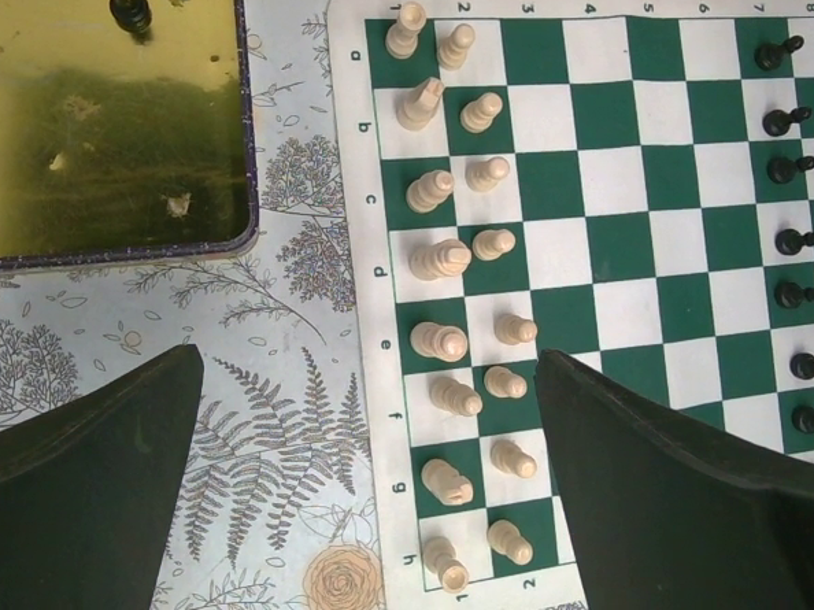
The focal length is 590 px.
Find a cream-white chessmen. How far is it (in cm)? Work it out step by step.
Pixel: (403, 33)
Edges: (396, 56), (415, 3)
Apparent size = √((415 − 396)² + (56 − 3)²) = 56 px
True size ≈ 2.9 cm
Depth = focal length × true size ÷ apparent size = 590 × 2.9 ÷ 56 = 30.6 cm
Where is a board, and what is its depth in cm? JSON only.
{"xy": [640, 206], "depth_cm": 32.8}
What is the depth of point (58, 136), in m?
0.274
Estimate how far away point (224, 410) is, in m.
0.287
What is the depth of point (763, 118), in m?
0.344
